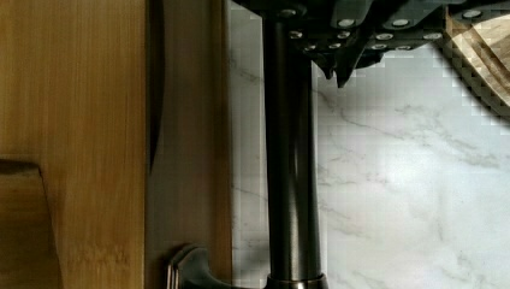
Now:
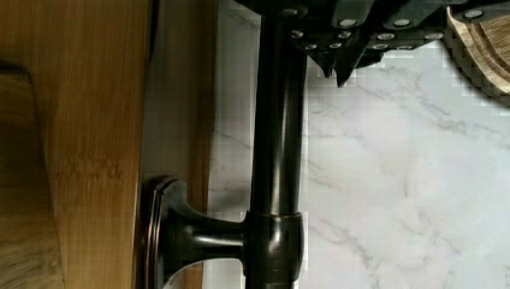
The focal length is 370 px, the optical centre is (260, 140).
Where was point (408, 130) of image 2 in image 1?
[434, 169]
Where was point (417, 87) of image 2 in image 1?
[438, 123]
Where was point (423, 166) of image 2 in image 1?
[457, 206]
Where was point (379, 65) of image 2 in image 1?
[393, 104]
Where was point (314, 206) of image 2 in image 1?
[344, 258]
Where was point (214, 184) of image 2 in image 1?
[238, 242]
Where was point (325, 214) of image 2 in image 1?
[356, 266]
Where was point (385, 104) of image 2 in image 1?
[406, 144]
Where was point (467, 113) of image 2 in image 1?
[496, 145]
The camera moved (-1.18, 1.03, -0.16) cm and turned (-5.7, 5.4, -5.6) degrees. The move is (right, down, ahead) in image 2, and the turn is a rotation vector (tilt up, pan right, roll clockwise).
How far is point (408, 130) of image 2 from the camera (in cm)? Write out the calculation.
Same point in image 1: (434, 169)
Lens distortion: small
Corrected for the turn = (434, 169) rotated by (5.7, -5.4, 5.6) degrees = (391, 146)
Shift in x = 391 − 408 = -17 px
Pixels from centre = 391 − 260 = 131 px
Depth = (focal length × move right − pixels from centre × move ahead) ÷ shift = (370 × (-1.18) − 131 × (-0.16)) ÷ (-17) = (-436.6 − (-20.96)) ÷ (-17) = -415.64 ÷ (-17) = 24.4 cm
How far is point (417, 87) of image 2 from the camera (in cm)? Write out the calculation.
Same point in image 1: (438, 123)
Lens distortion: small
Corrected for the turn = (438, 123) rotated by (5.7, -5.4, 5.6) degrees = (400, 103)
Shift in x = 400 − 417 = -17 px
Pixels from centre = 400 − 260 = 140 px
Depth = (focal length × move right − pixels from centre × move ahead) ÷ shift = (370 × (-1.18) − 140 × (-0.16)) ÷ (-17) = (-436.6 − (-22.4)) ÷ (-17) = -414.2 ÷ (-17) = 24.4 cm
